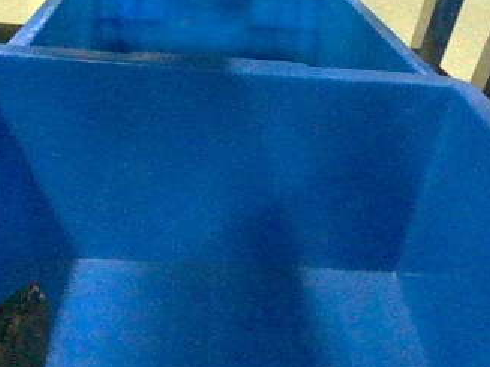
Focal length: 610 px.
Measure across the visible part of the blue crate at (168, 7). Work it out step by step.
Actual span ≈ 34.5 cm
Edges: (48, 0), (381, 22)
Span in the image = √((381 - 48)² + (22 - 0)²) = 334 px
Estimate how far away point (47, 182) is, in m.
0.440
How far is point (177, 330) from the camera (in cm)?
42.9
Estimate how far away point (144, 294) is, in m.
0.453
